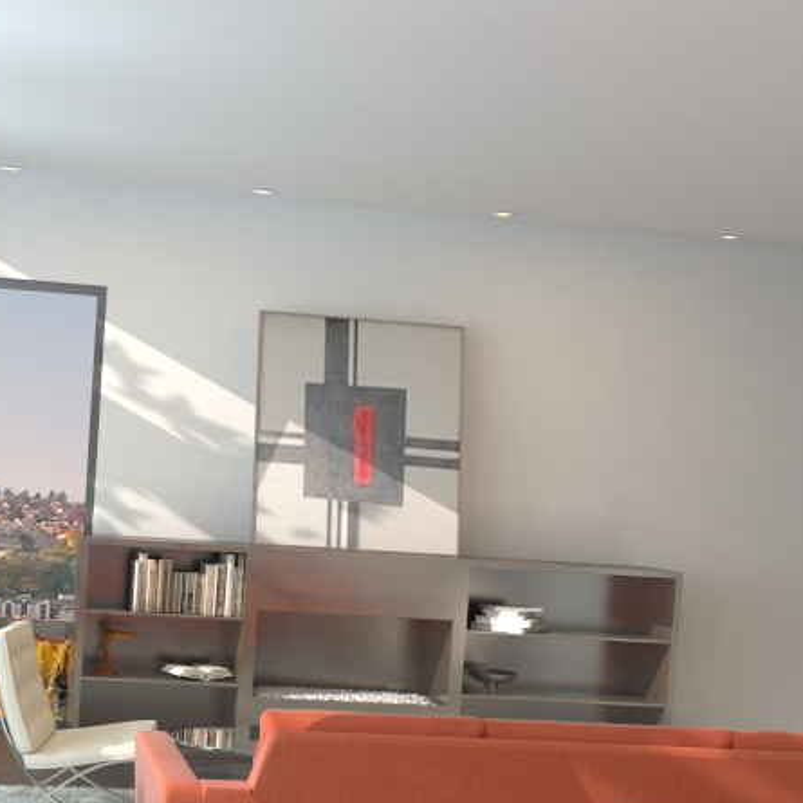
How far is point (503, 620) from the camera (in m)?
9.101
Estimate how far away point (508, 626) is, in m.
9.103
